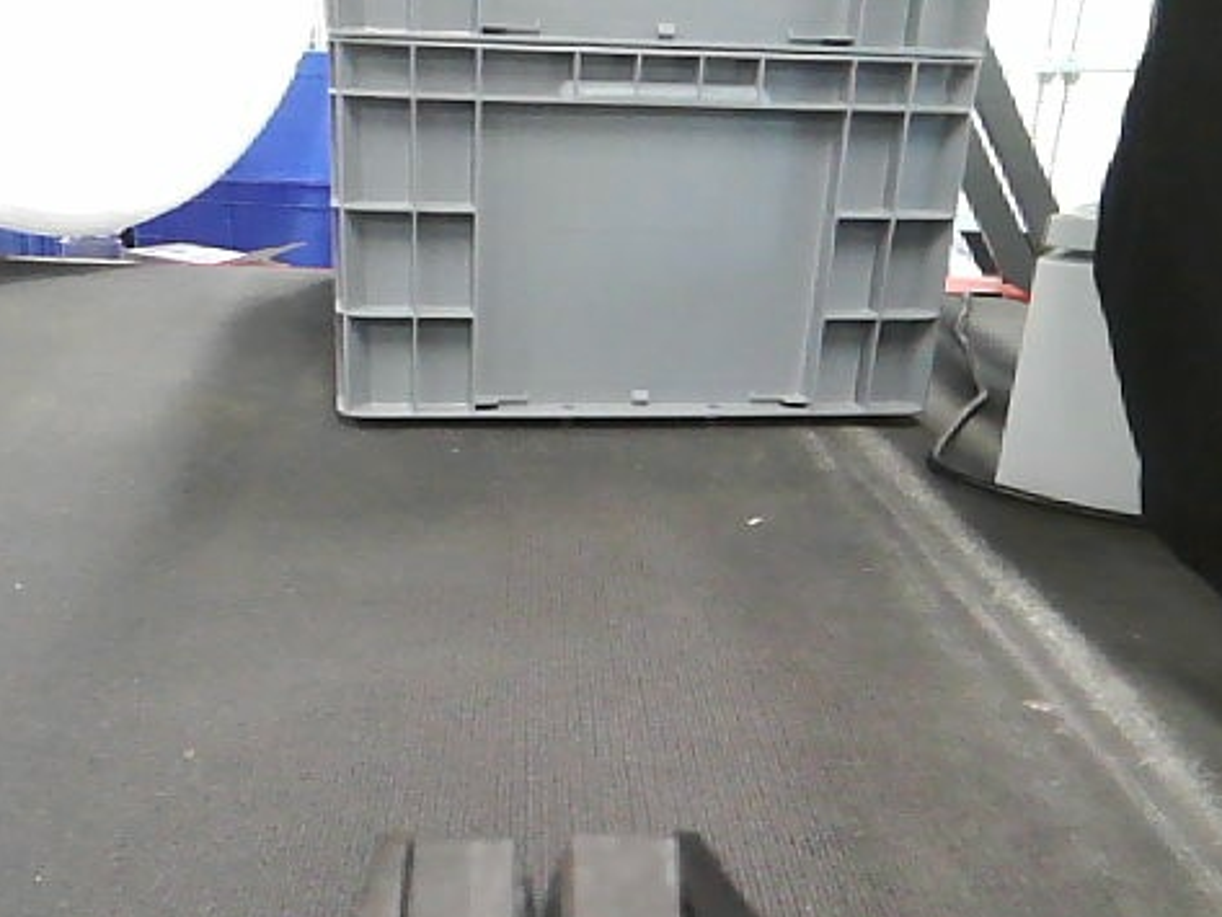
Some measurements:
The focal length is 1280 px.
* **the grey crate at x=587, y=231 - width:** 218 mm
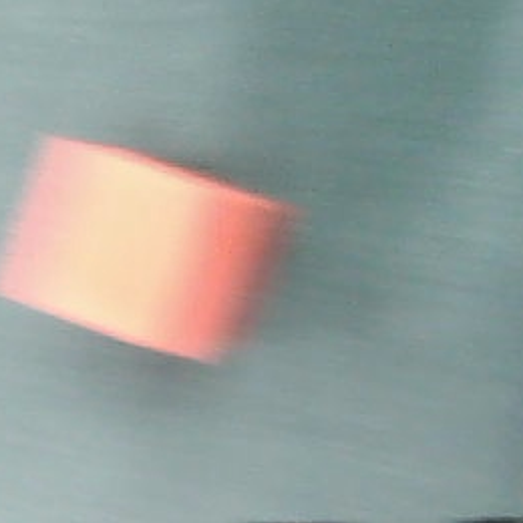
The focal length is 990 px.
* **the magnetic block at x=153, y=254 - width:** 35 mm
